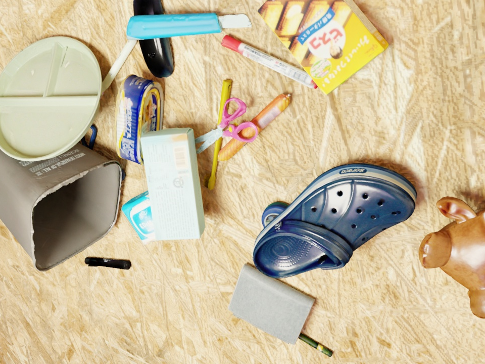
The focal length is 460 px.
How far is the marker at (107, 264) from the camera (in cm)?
102.4
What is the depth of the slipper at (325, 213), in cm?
63.3
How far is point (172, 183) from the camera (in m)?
0.71
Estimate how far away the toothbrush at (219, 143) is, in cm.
72.3
